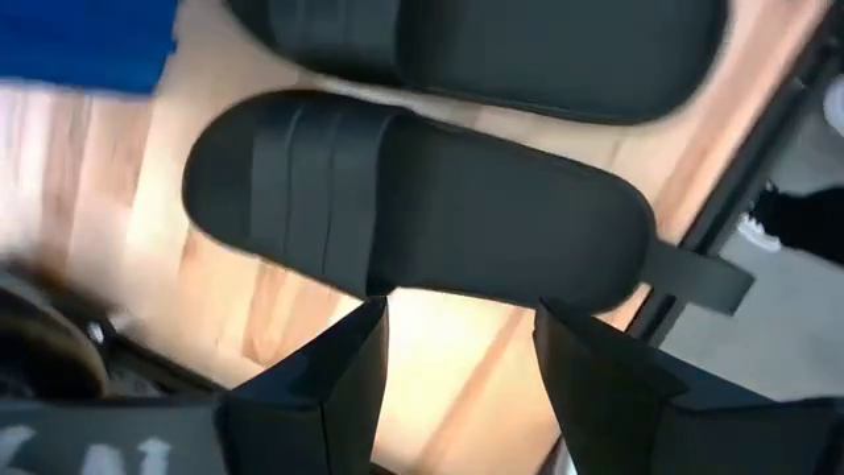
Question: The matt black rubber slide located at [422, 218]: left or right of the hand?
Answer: left

